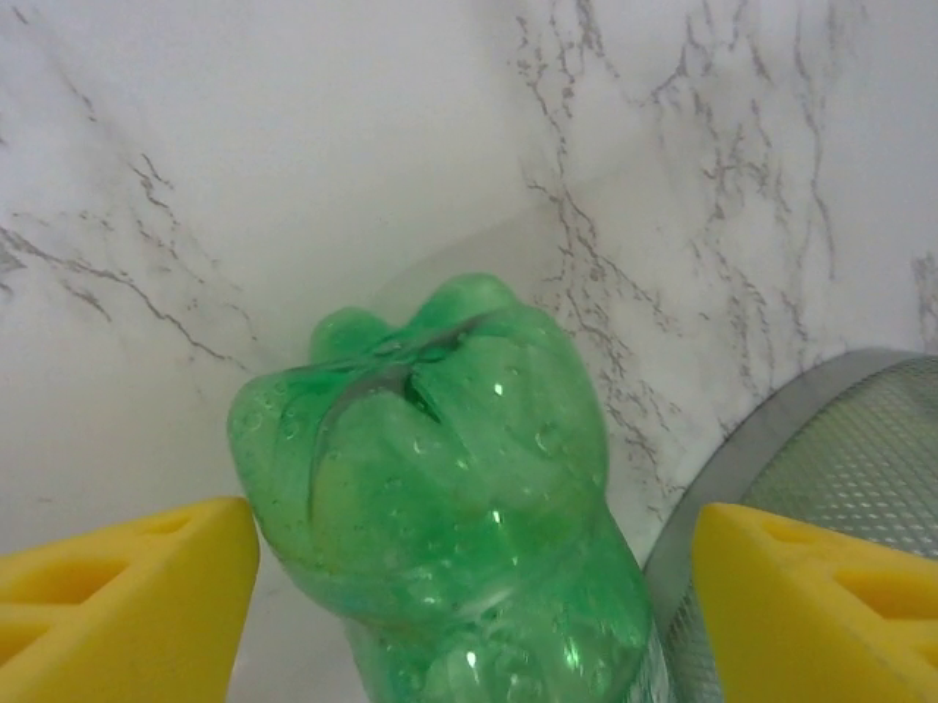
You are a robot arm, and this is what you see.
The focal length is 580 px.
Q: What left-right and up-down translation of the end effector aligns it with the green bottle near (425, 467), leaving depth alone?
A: left 0.7 cm; up 1.7 cm
